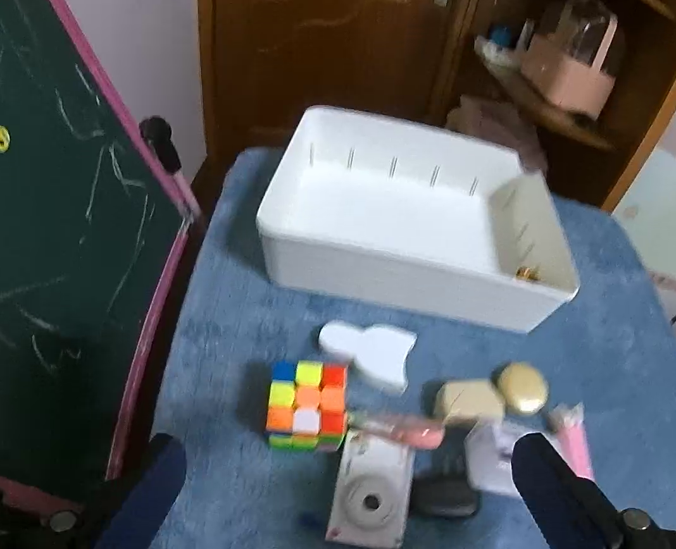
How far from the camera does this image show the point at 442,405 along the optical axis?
0.30m

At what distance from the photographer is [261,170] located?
515mm

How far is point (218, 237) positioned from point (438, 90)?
1.16 metres

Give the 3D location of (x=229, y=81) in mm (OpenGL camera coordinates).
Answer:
(-402, 736, -1298)

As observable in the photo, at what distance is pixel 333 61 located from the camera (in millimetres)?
1237

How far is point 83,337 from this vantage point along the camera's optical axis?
1.239 ft

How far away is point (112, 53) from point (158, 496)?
960 mm

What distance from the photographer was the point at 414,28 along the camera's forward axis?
1110 mm

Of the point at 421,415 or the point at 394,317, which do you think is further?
the point at 394,317

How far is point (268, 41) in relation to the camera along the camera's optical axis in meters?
1.18

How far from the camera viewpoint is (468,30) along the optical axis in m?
1.07

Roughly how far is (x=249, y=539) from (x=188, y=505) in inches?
2.14

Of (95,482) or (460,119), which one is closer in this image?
(95,482)

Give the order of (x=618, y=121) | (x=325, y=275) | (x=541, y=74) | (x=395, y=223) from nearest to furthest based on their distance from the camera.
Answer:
(x=325, y=275)
(x=395, y=223)
(x=618, y=121)
(x=541, y=74)

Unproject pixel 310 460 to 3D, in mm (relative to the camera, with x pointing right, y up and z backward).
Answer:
(-22, -146, -281)

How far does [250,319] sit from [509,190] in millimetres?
394

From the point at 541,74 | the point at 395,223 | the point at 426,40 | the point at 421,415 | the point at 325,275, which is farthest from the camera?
the point at 426,40

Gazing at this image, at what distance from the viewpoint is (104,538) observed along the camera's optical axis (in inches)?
2.16

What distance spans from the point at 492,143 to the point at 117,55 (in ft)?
3.43

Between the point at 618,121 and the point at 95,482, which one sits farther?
the point at 618,121

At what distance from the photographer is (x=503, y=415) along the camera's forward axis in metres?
0.30

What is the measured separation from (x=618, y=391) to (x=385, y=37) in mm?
1248

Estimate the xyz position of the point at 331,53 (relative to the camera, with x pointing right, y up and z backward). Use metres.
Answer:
(-0.026, 0.781, -1.212)
